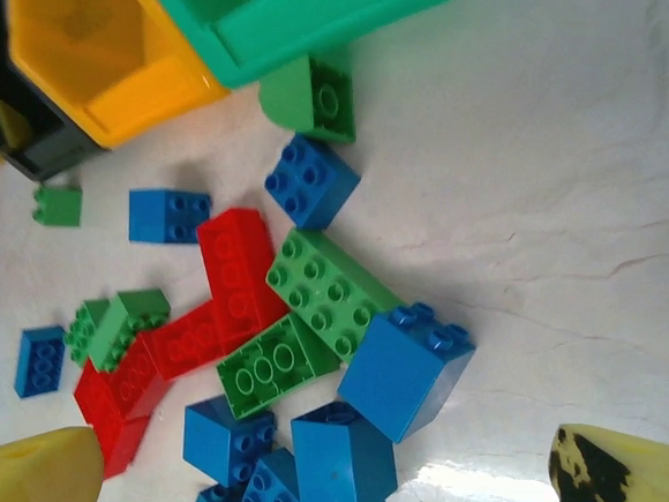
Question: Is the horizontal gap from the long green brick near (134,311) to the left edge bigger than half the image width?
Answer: no

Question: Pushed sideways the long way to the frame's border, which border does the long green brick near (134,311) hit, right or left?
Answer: right

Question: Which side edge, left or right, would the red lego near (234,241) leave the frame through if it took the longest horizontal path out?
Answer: right

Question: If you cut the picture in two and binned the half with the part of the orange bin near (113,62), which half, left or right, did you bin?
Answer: left

